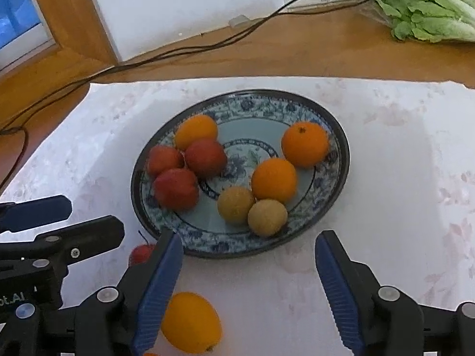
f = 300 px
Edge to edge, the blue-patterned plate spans 17 centimeters.
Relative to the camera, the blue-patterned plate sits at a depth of 28 centimeters.
